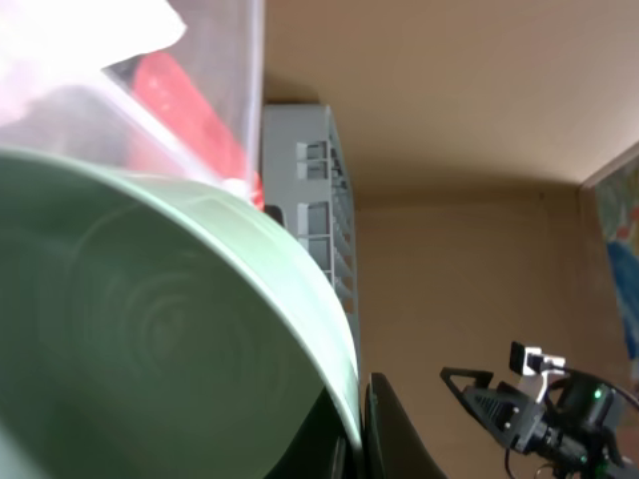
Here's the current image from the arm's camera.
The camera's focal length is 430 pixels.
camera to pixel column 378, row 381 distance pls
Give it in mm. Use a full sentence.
The distance from the camera to pixel column 378, row 381 is 85 mm.
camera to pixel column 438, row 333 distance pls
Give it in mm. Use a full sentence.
The distance from the camera to pixel column 438, row 333 is 1070 mm.
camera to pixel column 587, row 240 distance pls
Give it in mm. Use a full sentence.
The distance from the camera to pixel column 587, row 240 is 1059 mm.
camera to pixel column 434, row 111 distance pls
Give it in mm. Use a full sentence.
The distance from the camera to pixel column 434, row 111 is 710 mm.
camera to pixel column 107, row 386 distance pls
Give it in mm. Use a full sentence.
The distance from the camera to pixel column 107, row 386 is 141 mm.
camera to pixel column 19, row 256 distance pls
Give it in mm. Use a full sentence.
The distance from the camera to pixel column 19, row 256 is 123 mm.
